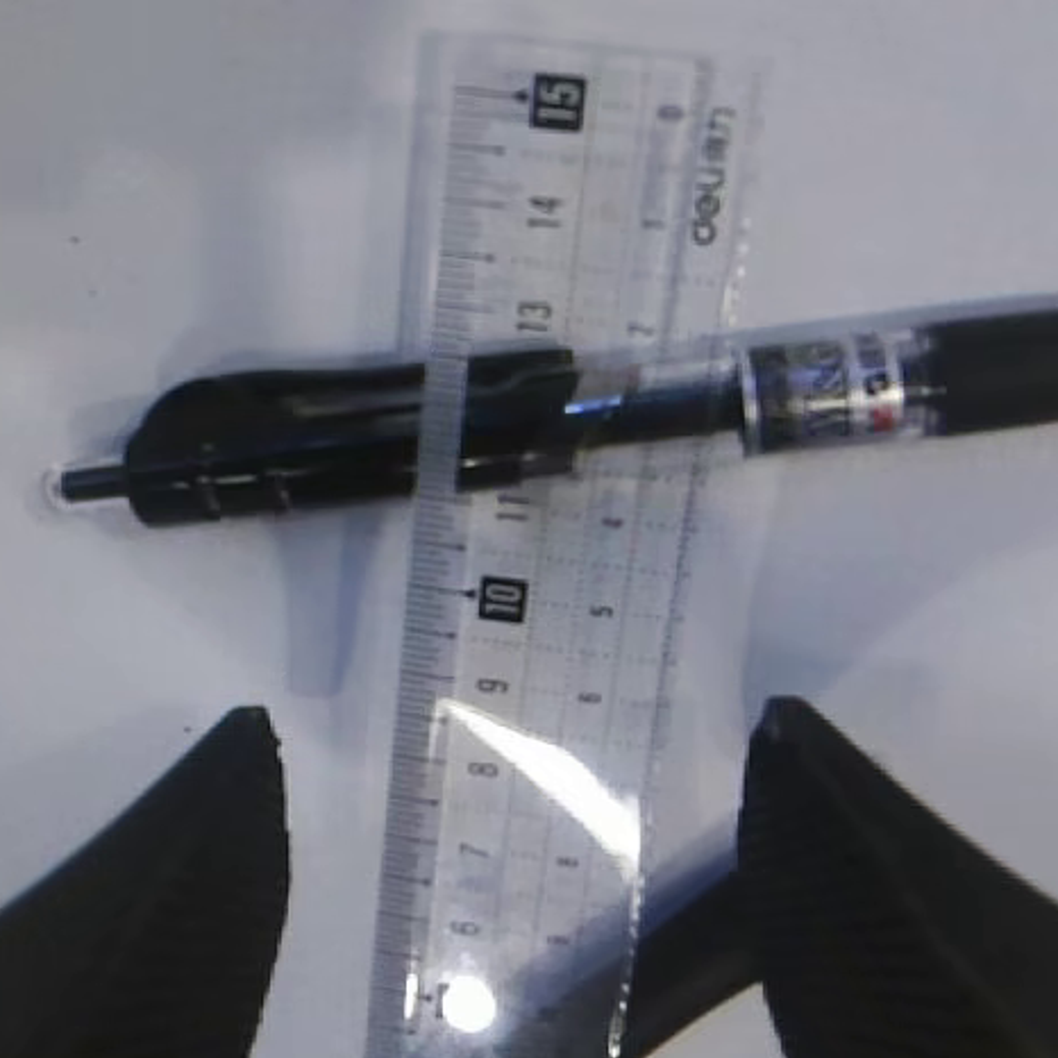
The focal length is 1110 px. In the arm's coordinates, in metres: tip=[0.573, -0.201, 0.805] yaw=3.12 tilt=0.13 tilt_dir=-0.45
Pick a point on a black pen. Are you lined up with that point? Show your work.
Black pen: pixel (693, 400)
Where the gripper would land: (504, 732)
Error right in the image ~ 0.019 m
Error up in the image ~ 0.035 m
Image right, in the arm's axes = (cos(yaw), sin(yaw)) = (cos(3.12), sin(3.12)) = (-1.000, 0.022)
Image up, in the arm's axes = (-sin(yaw), cos(yaw)) = (-0.022, -1.000)
Move = error right * image right + error up * image up = 0.019 * (-1.000, 0.022) + 0.035 * (-0.022, -1.000) = (-0.020, -0.035) m
New position = tip + move = (0.573, -0.201) + (-0.020, -0.035) = (0.553, -0.236) m
Length of the move = sqrt((-0.020)**2 + (-0.035)**2) = 0.040 m
Lined up (within 0.02 m)? 0.040 >= 0.02, so no
